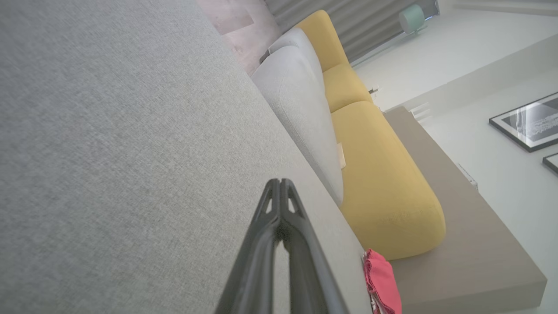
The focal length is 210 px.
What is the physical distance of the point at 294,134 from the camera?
0.699 m

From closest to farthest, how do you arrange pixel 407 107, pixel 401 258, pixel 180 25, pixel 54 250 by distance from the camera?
pixel 54 250 → pixel 180 25 → pixel 401 258 → pixel 407 107

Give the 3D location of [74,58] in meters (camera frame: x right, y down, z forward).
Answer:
(-0.141, -0.068, 0.142)

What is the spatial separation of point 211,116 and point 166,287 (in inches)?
6.68

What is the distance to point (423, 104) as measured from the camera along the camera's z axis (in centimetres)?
183.0

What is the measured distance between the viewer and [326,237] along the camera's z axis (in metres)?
0.382

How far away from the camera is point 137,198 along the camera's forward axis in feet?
0.471

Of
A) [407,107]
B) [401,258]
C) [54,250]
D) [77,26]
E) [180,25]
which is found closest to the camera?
[54,250]

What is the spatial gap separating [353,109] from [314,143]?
39.50 inches

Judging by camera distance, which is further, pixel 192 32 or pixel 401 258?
pixel 401 258

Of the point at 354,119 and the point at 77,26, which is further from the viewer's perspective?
the point at 354,119

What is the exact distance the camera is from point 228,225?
201 mm

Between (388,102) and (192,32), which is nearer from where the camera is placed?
(192,32)

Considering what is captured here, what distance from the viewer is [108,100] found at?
0.498 feet

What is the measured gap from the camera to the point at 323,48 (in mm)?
2672

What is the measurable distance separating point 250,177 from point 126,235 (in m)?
0.146

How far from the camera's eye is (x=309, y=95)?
94.2cm

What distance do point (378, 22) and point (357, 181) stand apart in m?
3.284

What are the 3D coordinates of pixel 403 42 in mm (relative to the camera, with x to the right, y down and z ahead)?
(1732, -1596, 2971)

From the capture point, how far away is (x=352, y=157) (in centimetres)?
117.2

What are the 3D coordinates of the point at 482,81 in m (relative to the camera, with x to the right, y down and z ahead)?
(1.684, -0.631, 1.722)

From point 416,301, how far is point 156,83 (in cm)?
107.9

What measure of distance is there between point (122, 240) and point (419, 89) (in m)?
2.327
